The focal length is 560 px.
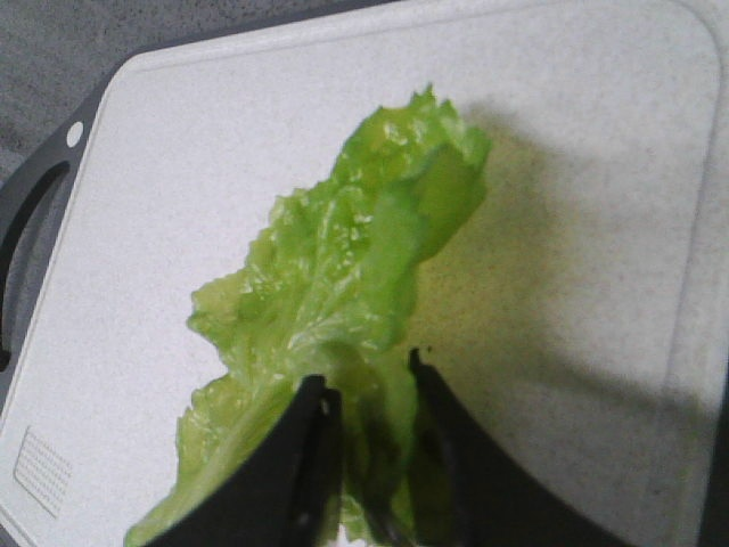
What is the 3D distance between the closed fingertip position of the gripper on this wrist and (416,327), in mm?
40

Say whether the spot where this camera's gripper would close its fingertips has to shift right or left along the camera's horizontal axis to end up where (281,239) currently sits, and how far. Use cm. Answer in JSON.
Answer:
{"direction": "left", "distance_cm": 2.4}

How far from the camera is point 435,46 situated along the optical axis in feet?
0.58

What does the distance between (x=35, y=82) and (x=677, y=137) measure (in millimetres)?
405

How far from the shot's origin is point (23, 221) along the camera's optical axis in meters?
0.32

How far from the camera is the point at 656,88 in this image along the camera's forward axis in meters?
0.13

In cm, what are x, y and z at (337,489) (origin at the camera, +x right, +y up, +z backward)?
(-0.4, -4.2, -10.3)

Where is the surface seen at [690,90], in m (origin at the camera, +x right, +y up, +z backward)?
(0.075, 0.038, -0.128)

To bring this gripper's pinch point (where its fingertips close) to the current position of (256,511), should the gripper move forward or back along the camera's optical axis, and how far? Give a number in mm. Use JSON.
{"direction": "back", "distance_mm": 48}

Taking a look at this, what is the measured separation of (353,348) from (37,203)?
288 mm

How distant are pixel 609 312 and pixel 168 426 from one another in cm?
15.9

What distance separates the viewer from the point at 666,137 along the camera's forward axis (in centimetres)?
12.8

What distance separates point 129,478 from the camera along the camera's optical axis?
0.21 meters

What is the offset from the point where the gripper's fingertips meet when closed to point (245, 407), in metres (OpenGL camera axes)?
(-0.031, -0.003, -0.018)

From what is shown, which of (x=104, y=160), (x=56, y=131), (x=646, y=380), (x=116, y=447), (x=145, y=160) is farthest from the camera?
(x=56, y=131)

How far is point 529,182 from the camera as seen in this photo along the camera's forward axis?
14.4cm

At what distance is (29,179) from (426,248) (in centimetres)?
28.9

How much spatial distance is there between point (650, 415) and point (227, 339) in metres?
0.10

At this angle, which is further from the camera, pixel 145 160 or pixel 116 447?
pixel 145 160

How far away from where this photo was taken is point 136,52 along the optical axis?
0.989 ft

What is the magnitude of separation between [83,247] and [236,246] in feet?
0.37

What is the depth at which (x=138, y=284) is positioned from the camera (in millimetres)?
244

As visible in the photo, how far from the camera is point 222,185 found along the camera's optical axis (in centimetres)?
22.6

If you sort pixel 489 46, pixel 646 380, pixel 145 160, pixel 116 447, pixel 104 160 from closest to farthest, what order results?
pixel 646 380 < pixel 489 46 < pixel 116 447 < pixel 145 160 < pixel 104 160

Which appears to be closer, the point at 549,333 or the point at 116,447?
the point at 549,333

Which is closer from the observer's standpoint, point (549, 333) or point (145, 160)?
point (549, 333)

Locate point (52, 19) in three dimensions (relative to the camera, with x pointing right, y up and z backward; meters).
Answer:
(-0.217, 0.170, -0.399)
